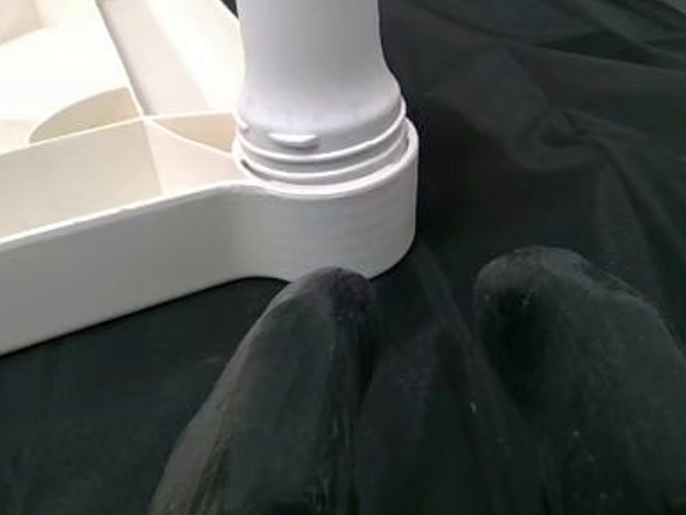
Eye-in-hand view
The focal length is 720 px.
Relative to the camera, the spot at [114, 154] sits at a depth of 21.6 cm.
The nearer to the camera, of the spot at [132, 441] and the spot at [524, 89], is the spot at [132, 441].
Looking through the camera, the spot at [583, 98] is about 27.9 cm away.
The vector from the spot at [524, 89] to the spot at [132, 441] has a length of 19.8 cm.
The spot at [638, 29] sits 33.3 cm from the camera.
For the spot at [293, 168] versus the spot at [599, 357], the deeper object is the spot at [293, 168].
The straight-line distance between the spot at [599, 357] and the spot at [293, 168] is 12.9 cm.
